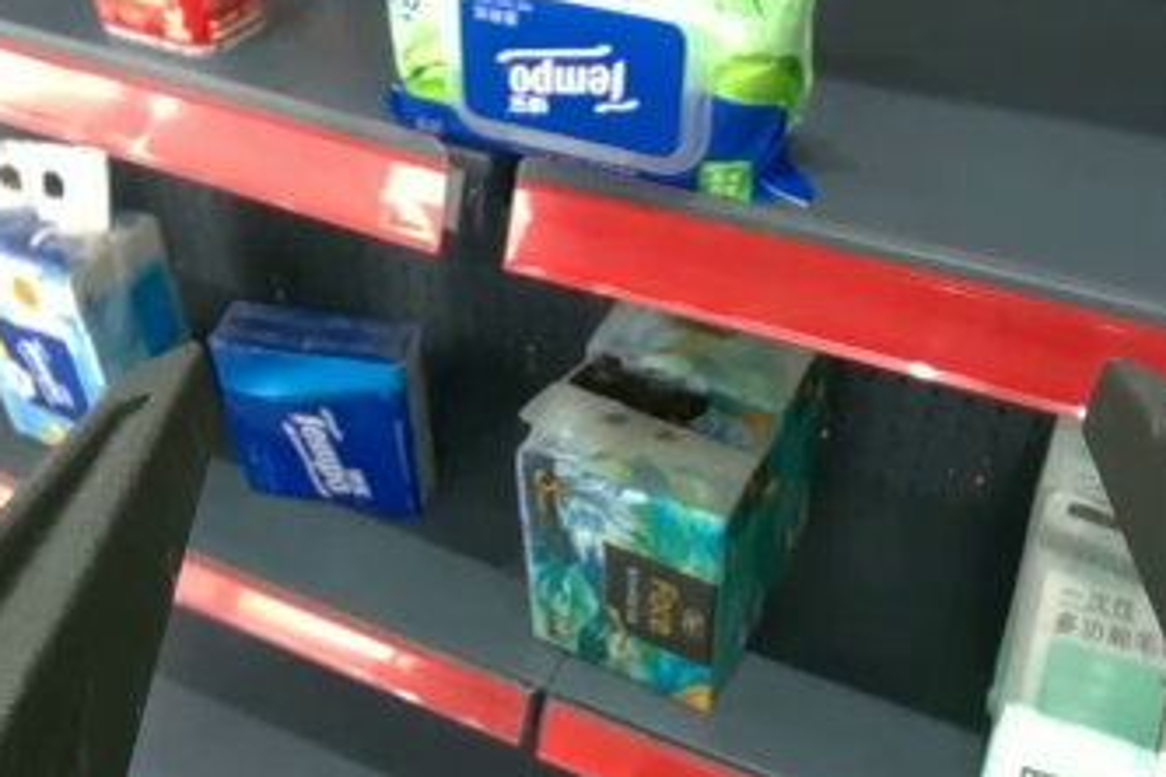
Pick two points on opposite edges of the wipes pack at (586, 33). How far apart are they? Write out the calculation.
True size ~ 17.1 cm
Edge pixels: (390, 10), (807, 59)
Size in the image = sqrt((807 - 390)**2 + (59 - 10)**2) = 420 px
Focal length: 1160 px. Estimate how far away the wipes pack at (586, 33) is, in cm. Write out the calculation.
Depth = focal length * true size / size in the image = 1160 * 17.1 / 420 = 47.2 cm
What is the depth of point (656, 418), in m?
0.677
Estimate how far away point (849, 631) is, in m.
0.805
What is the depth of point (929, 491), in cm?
89.6
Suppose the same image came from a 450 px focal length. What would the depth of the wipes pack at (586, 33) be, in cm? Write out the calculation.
Depth = focal length * true size / size in the image = 450 * 17.1 / 420 = 18.3 cm
